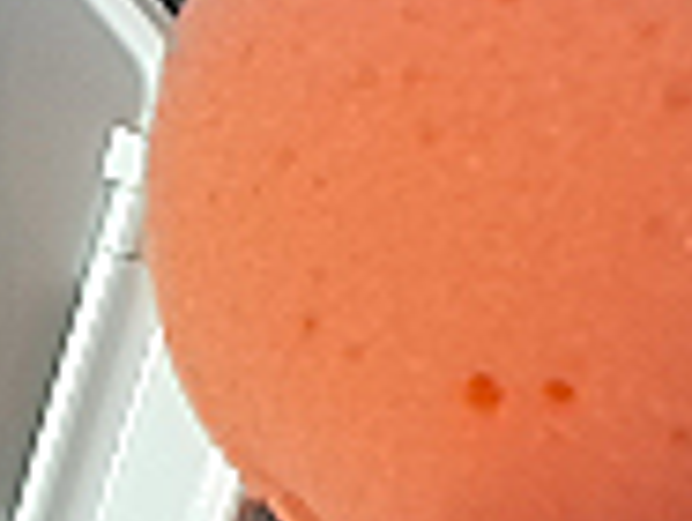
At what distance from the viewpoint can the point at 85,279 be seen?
23.4 cm

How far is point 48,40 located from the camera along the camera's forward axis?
0.218m

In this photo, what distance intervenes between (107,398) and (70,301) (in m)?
0.038

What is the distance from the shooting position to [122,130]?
232 millimetres

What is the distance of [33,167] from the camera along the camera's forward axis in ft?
0.732

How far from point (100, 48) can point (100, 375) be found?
11.3 centimetres

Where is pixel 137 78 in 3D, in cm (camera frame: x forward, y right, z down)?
(23.3, -7.4, -6.5)

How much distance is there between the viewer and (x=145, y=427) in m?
0.218

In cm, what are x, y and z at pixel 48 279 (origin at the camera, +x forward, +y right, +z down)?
(23.1, -10.6, 0.7)

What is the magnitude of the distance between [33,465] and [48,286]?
2.58 inches

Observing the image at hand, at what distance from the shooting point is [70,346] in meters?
0.229

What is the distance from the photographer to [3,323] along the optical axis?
226 millimetres

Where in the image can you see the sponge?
(532,271)

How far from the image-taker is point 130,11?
0.217 metres
